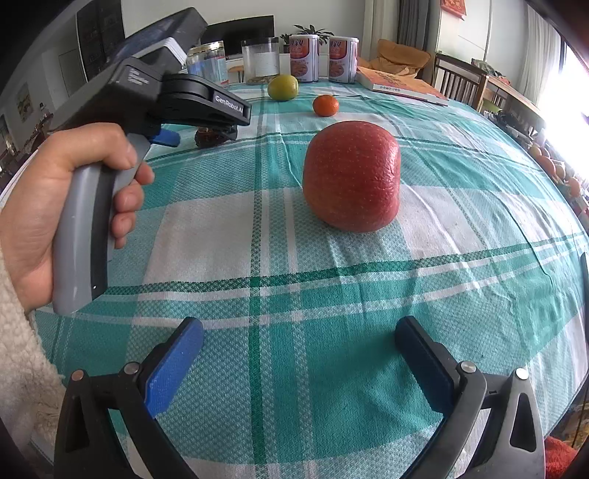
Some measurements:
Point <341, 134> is 6 centimeters above the table.
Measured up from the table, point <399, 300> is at 0 centimeters.
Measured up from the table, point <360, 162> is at 5 centimeters.
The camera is 11 centimeters above the table.
